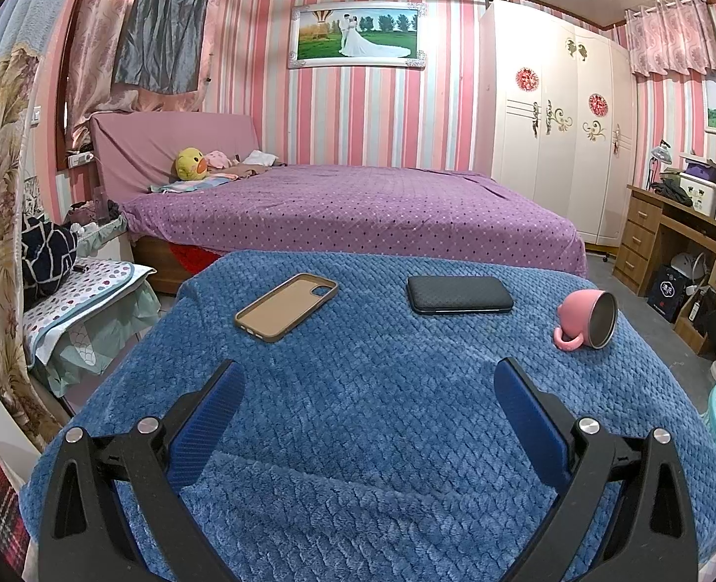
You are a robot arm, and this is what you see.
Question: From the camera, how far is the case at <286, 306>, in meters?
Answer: approx. 0.402 meters

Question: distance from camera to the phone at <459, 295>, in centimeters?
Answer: approx. 42.2 centimeters

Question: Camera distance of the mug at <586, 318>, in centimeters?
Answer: approx. 30.2 centimeters

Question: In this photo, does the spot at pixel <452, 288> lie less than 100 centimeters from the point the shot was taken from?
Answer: yes

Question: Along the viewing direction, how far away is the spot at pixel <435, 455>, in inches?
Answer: approx. 8.6 inches

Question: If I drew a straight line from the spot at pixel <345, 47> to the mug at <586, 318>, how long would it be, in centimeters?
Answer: approx. 308.7 centimeters

